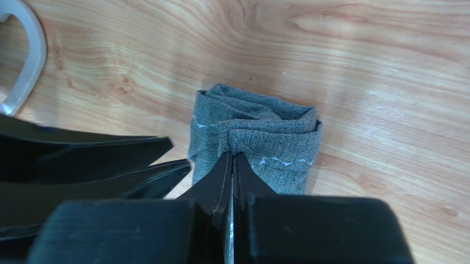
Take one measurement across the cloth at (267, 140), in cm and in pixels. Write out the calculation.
Actual size: about 9.6 cm
Edge pixels: (190, 132), (319, 146)
Size in the image = sqrt((319 - 190)^2 + (146 - 132)^2) = 130 px
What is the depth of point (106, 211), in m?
0.033
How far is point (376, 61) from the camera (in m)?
0.150
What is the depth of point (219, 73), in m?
0.190
